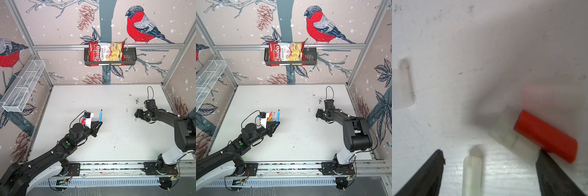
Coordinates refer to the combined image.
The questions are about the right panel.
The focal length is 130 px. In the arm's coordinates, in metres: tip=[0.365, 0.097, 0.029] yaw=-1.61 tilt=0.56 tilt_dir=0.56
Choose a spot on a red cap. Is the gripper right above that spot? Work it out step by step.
Red cap: pixel (546, 139)
Spot straight below the gripper: (495, 144)
Gap right in the image ≈ 0.037 m
Gap up in the image ≈ 0.014 m
Image right, in the arm's axes = (cos(yaw), sin(yaw)) = (cos(-1.61), sin(-1.61)) = (-0.039, -0.999)
Image up, in the arm's axes = (-sin(yaw), cos(yaw)) = (0.999, -0.039)
Move = gap right × image right + gap up × image up = 0.037 × (-0.039, -0.999) + 0.014 × (0.999, -0.039) = (0.013, -0.038) m
Target = tip + move = (0.365, 0.097) + (0.013, -0.038) = (0.378, 0.059) m
Length of the move = √(0.013² + (-0.038)²) = 0.040 m
Lined up (within 0.02 m)? 0.040 ≥ 0.02, so no
